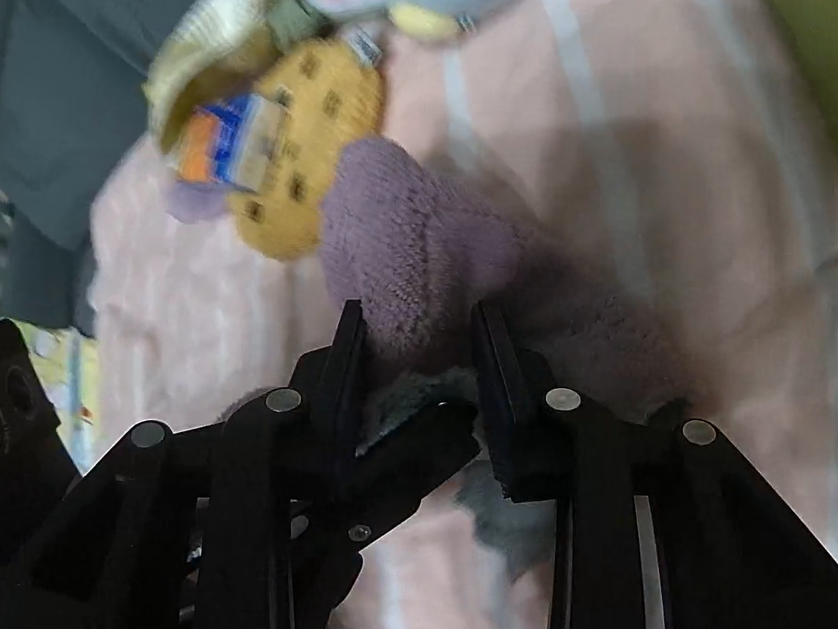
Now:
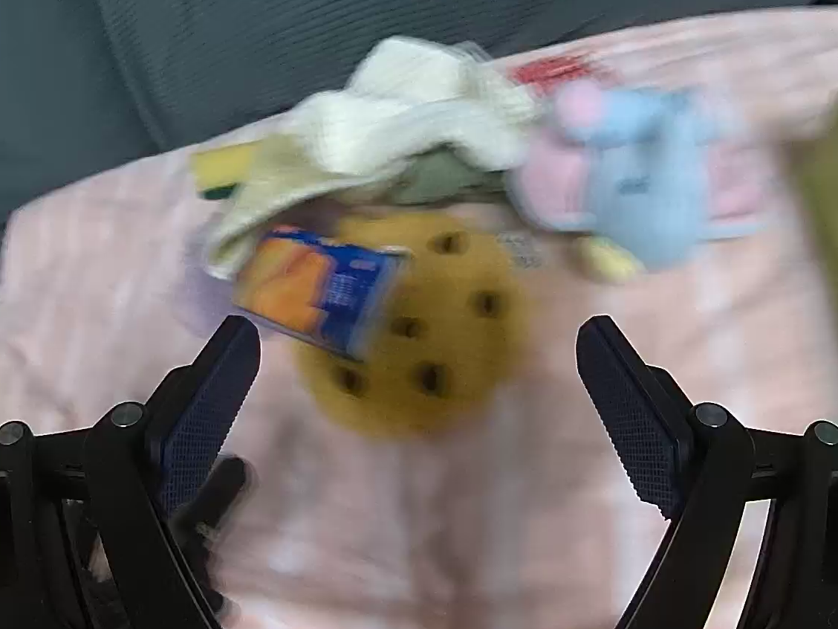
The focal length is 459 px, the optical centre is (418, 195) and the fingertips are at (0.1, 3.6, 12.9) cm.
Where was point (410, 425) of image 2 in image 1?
[293, 237]
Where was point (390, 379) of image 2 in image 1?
[279, 200]
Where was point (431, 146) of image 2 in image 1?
out of view
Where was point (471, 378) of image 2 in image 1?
[320, 176]
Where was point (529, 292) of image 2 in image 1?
[392, 83]
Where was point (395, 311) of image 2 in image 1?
[279, 141]
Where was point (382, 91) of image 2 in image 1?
out of view
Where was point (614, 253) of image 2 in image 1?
[417, 15]
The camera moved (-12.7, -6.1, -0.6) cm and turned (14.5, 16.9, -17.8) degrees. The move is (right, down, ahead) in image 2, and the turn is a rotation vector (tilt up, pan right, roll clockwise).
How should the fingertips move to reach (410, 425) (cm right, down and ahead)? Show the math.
Same point in image 1: (293, 237)
Lens distortion: large, but it mostly cancels out here
Corrected for the turn = (293, 237) rotated by (-14.5, -16.9, 17.8) degrees = (91, 300)
Disparity in x = 91 − 410 = -319 px
Pixels from centre = 91 − 418 = -327 px
Depth = (focal length × move right − pixels from centre × move ahead) ÷ disparity = (459 × (-12.7) − (-327) × (-0.6)) ÷ (-319) = (-5829.3 − 196.2) ÷ (-319) = -6025.5 ÷ (-319) = 18.9 cm
Right of the camera ≈ -0.3 cm
Down from the camera ≈ 10.4 cm
Offset = (right, down, depth) − fingertips = (-0.3, 10.4, 18.9) − (0.1, 3.6, 12.9) = (-0.4, 6.8, 6.0) cm
Would closing now pinch that exact spot? no
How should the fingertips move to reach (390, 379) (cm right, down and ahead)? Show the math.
Same point in image 1: (279, 200)
Lens distortion: small
Corrected for the turn = (279, 200) rotated by (-14.5, -16.9, 17.8) degrees = (94, 253)
Disparity in x = 94 − 390 = -296 px
Pixels from centre = 94 − 418 = -324 px
Depth = (focal length × move right − pixels from centre × move ahead) ÷ disparity = (459 × (-12.7) − (-324) × (-0.6)) ÷ (-296) = (-5829.3 − 194.4) ÷ (-296) = -6023.7 ÷ (-296) = 20.4 cm
Right of the camera ≈ -1.3 cm
Down from the camera ≈ 8.6 cm
Offset = (right, down, depth) − fingertips = (-1.3, 8.6, 20.4) − (0.1, 3.6, 12.9) = (-1.4, 5.0, 7.5) cm
Would closing now pinch that exact spot? no
